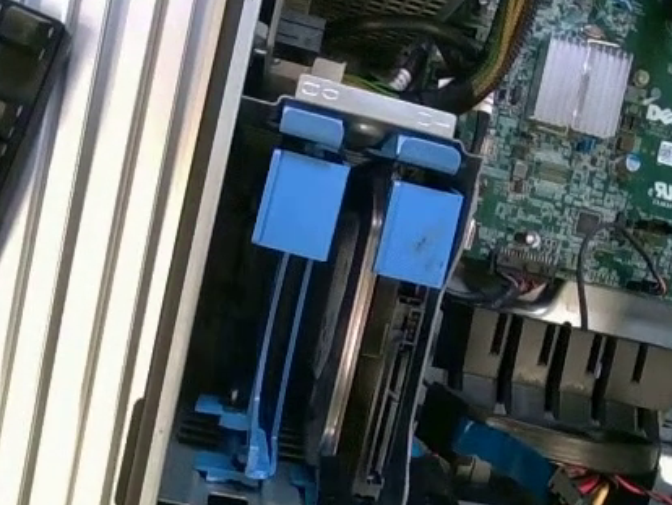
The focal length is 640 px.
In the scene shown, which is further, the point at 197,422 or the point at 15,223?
the point at 15,223

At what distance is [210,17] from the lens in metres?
0.328

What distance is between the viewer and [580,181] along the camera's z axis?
0.328 m

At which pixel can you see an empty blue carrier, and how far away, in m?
(302,202), 0.172 m

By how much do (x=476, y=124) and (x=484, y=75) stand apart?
2.6 cm

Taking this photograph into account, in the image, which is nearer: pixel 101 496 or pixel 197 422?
pixel 197 422

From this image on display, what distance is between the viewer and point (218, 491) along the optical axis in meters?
0.190

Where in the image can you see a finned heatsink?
[583,88]

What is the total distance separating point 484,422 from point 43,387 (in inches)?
9.05

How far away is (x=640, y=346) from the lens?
0.259m

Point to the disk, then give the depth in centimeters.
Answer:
(387, 340), 18.4 centimeters

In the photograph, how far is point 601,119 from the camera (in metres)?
0.317

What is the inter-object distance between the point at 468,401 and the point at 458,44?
0.427 feet

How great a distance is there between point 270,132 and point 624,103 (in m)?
0.227

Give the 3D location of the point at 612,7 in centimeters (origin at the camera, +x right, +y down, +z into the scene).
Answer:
(14.0, -12.4, 32.6)

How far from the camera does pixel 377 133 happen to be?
0.593ft

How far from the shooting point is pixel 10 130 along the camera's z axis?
0.290 metres

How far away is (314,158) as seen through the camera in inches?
6.78

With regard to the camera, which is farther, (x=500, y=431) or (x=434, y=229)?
(x=500, y=431)

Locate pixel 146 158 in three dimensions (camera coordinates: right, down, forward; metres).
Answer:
(-0.095, -0.047, 0.323)
